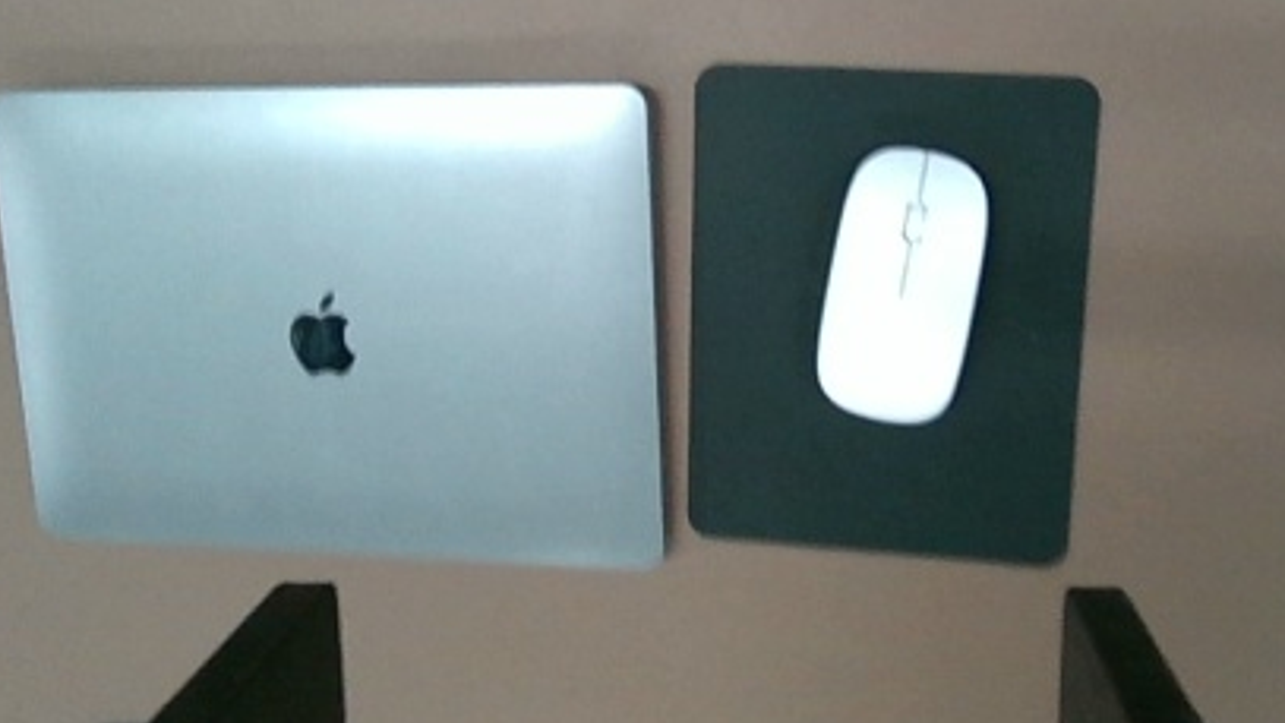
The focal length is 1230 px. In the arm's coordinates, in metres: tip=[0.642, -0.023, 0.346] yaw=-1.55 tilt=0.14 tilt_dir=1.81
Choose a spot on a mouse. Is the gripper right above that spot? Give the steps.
Mouse: pixel (917, 213)
Where the gripper would land: (863, 244)
Offset right in the picture ≈ 0.021 m
Offset up in the picture ≈ 0.013 m
Picture right, in the arm's axes = (cos(yaw), sin(yaw)) = (cos(-1.55), sin(-1.55)) = (0.021, -1.000)
Picture up, in the arm's axes = (-sin(yaw), cos(yaw)) = (1.000, 0.021)
Move = offset right × picture right + offset up × picture up = 0.021 × (0.021, -1.000) + 0.013 × (1.000, 0.021) = (0.013, -0.021) m
New position = tip + move = (0.642, -0.023) + (0.013, -0.021) = (0.655, -0.044) m
Length of the move = √(0.013² + (-0.021)²) = 0.025 m
Lined up (within 0.02 m)? 0.025 ≥ 0.02, so no
